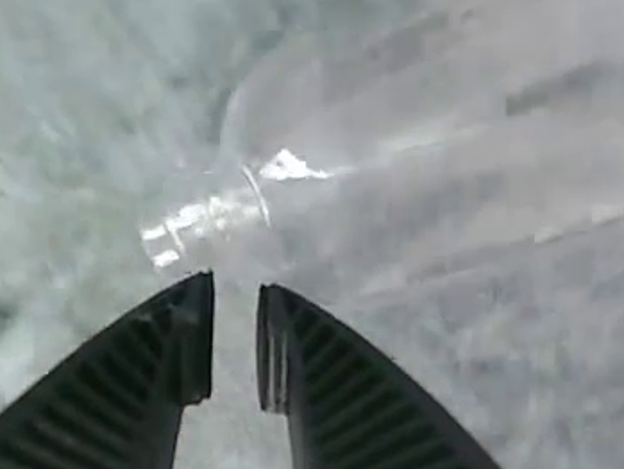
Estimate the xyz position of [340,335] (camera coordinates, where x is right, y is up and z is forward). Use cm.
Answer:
(0.4, -1.5, 11.9)

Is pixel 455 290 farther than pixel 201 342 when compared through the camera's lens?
Yes

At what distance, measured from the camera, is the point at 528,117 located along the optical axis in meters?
0.14

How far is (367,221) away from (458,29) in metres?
0.04

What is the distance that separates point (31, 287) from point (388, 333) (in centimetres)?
7.0

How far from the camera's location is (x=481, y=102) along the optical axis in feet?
0.45

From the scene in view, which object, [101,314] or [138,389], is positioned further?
[101,314]

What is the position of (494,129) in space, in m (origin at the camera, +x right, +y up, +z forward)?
(0.032, 0.018, 0.140)

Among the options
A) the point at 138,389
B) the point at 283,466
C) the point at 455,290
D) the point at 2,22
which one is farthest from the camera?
the point at 283,466

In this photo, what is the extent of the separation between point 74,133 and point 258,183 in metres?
0.03

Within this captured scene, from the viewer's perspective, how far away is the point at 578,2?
0.13 meters

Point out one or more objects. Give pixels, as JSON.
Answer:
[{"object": "clear bottle", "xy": [564, 102]}]

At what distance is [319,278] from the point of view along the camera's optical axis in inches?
6.07

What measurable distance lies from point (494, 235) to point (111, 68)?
0.07m

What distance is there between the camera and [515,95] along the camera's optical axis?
0.14 metres

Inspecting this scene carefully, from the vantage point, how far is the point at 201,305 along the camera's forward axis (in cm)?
12.5

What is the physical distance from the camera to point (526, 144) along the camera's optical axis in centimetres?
14.1

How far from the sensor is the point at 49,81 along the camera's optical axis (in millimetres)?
138
